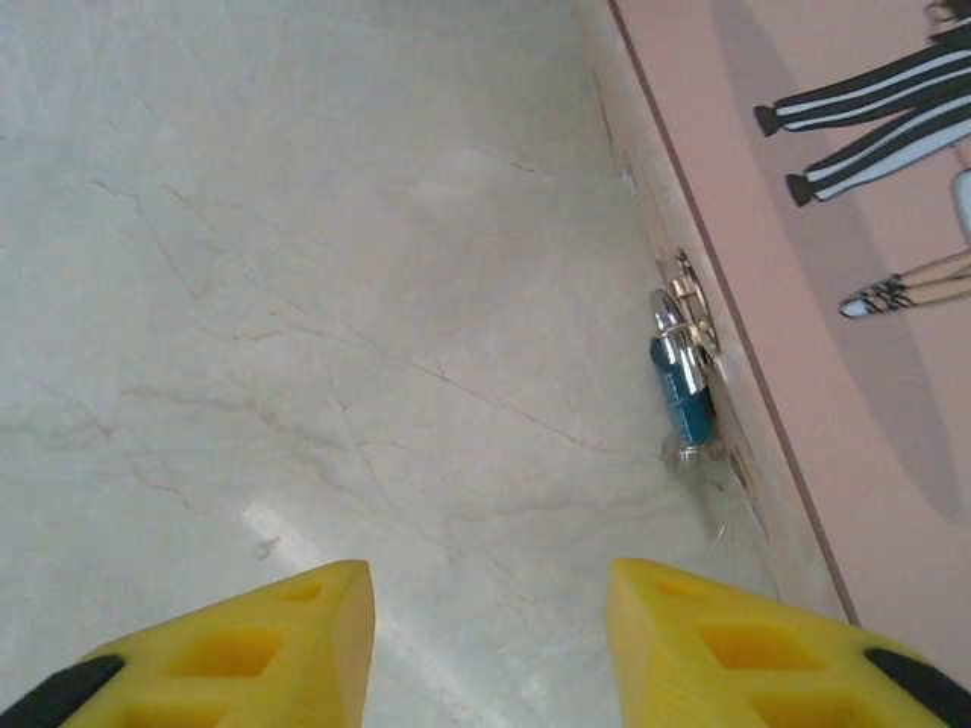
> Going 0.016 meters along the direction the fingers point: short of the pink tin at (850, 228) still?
yep
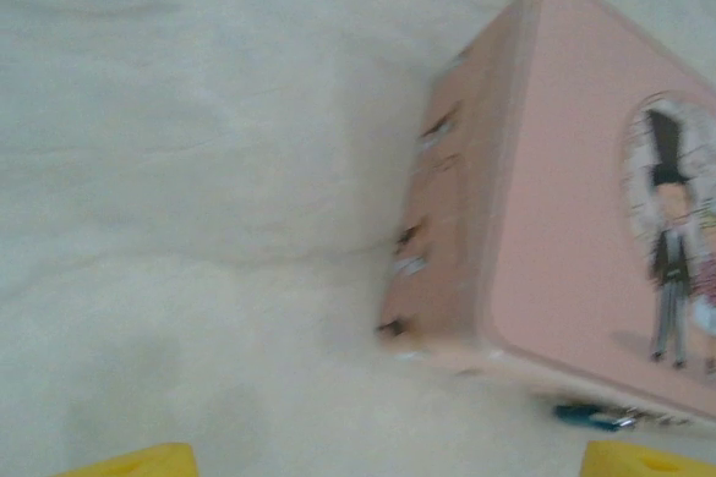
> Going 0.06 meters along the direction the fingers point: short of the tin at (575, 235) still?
yep
